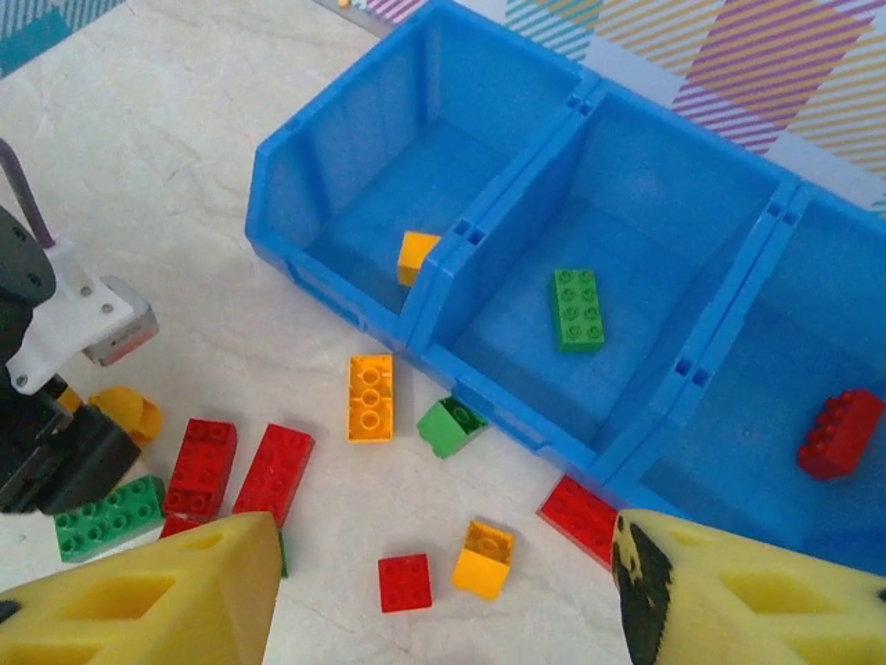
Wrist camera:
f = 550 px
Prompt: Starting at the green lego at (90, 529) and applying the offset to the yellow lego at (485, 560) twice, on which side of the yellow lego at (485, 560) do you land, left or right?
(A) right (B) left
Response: A

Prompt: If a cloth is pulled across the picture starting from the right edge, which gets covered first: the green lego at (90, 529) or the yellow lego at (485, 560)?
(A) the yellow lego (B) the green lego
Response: A

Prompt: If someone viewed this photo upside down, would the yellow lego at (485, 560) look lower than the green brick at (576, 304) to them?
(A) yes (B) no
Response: B

